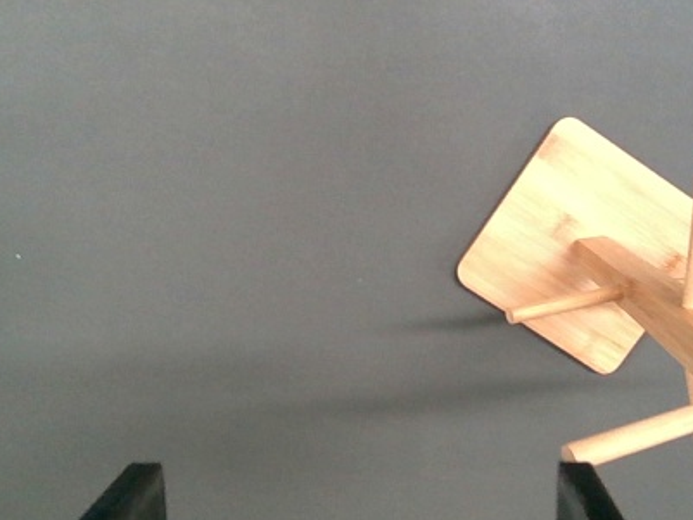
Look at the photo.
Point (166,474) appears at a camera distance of 62 cm.
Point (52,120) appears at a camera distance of 57 cm.
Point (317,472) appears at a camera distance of 60 cm.
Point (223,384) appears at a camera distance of 60 cm.
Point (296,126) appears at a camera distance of 55 cm.
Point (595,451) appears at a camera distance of 23 cm.
